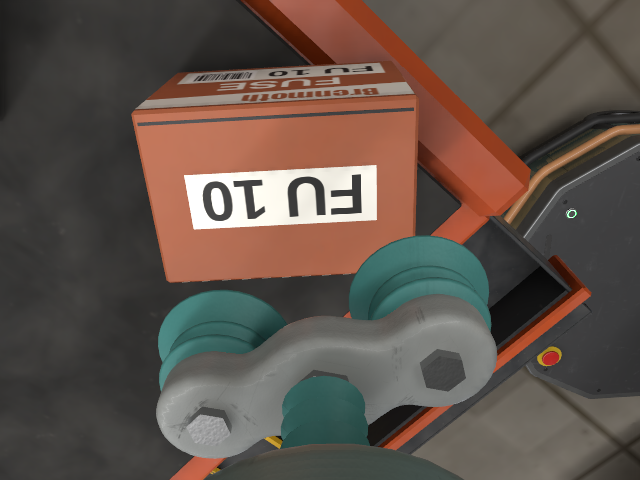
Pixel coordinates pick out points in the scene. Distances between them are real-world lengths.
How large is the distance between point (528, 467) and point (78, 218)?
162.8 cm

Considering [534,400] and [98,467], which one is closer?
[98,467]

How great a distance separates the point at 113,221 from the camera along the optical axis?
0.285 metres

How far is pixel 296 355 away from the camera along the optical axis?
4.16 inches

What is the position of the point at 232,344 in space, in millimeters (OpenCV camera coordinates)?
(-19, 22, 117)

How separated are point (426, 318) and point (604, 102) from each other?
1.205 meters

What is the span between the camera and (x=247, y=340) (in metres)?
0.123

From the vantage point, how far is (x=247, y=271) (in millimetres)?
220

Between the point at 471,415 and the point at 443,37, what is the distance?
0.980 m

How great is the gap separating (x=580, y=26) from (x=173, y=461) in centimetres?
107.6

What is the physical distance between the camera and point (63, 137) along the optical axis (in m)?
0.266

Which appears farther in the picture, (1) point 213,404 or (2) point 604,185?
(2) point 604,185

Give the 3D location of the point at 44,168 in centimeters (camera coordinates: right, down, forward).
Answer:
(-13.6, -3.5, 27.2)

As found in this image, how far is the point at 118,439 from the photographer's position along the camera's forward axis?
0.351m

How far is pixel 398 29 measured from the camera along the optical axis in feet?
3.462

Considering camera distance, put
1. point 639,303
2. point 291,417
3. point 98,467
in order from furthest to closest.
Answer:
point 639,303
point 98,467
point 291,417

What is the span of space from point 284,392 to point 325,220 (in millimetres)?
107

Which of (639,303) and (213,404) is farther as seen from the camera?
(639,303)

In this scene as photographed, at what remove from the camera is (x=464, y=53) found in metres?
1.078

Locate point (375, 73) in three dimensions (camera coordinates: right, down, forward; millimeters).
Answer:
(23, -68, 225)

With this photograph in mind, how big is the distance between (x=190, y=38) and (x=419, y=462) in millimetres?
227

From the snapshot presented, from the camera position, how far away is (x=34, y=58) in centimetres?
24.9

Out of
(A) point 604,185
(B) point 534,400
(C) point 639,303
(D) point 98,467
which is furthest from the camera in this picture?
(B) point 534,400
